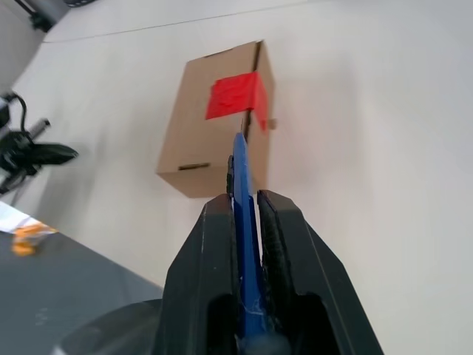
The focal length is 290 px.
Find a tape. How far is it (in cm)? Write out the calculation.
Location: (236, 94)
Endpoints: (211, 91), (268, 103)
Size in pixels = √((268 − 211)² + (103 − 91)²) = 58 px
Actual size ≈ 5.8 cm
Depth = focal length × actual size ÷ size in pixels = 290 × 5.8 ÷ 58 = 29.0 cm
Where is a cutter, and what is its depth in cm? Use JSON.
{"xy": [242, 177], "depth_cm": 9.4}
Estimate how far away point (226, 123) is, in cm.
25.6
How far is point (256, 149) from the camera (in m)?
0.256
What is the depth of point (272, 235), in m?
0.072
